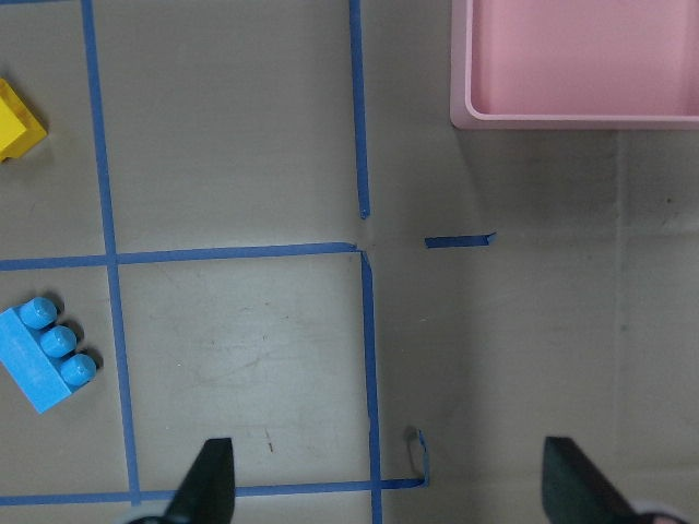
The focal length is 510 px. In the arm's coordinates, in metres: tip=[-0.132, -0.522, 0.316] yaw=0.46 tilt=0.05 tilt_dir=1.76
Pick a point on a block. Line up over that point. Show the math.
Block: pixel (35, 349)
Where the gripper would land: (364, 302)
Gap right in the image ≈ -0.299 m
Gap up in the image ≈ -0.032 m
Image right, in the arm's axes = (cos(yaw), sin(yaw)) = (cos(0.46), sin(0.46)) = (0.896, 0.444)
Image up, in the arm's axes = (-sin(yaw), cos(yaw)) = (-0.444, 0.896)
Move = gap right × image right + gap up × image up = -0.299 × (0.896, 0.444) + (-0.032) × (-0.444, 0.896) = (-0.254, -0.161) m
New position = tip + move = (-0.132, -0.522) + (-0.254, -0.161) = (-0.386, -0.683) m
Distance to move = √((-0.254)² + (-0.161)²) = 0.301 m
Lined up already (within 0.02 m)? 0.301 ≥ 0.02, so no
